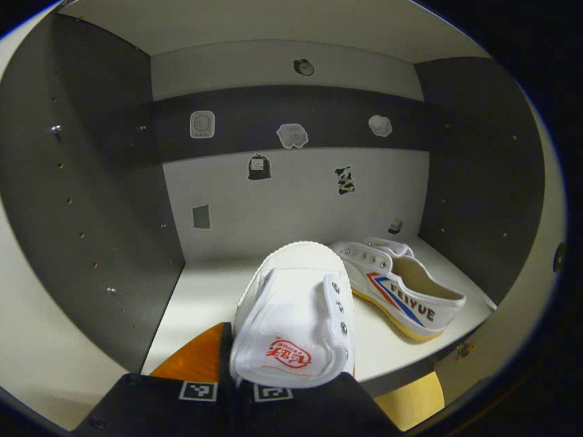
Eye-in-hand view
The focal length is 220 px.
The depth of the spot at [107, 205] exceeds that of the spot at [89, 229] by 2.7 cm.
The z-distance from the camera to the spot at [128, 271] is 15.9 cm.
In camera coordinates, the spot at [263, 338] has a depth of 9.6 cm.
In terms of distance to the camera, between the spot at [101, 87] and the spot at [250, 142] the larger belongs to the spot at [250, 142].
The depth of the spot at [332, 106] is 30.6 cm.
The estimated distance from the spot at [101, 87] to the spot at [250, 142] is 22.2 cm.
Measured in 3D, the distance from the spot at [332, 106] to the spot at [263, 338] is 35.2 cm.
